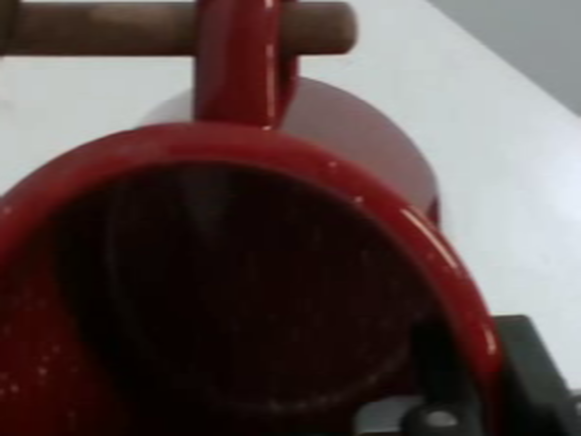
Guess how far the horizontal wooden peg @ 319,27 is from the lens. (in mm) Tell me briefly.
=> Roughly 201 millimeters from the viewpoint.
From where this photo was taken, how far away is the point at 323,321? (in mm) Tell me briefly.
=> It's 248 millimeters away.
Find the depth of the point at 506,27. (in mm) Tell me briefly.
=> The camera is 1134 millimeters from the point at 506,27.
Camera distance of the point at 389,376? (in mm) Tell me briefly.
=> It's 244 millimeters away.
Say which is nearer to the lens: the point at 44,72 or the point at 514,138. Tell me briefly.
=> The point at 44,72.
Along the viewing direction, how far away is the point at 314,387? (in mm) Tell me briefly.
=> Close to 252 millimeters.
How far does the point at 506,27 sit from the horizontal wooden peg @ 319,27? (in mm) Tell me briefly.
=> It's about 968 millimeters.
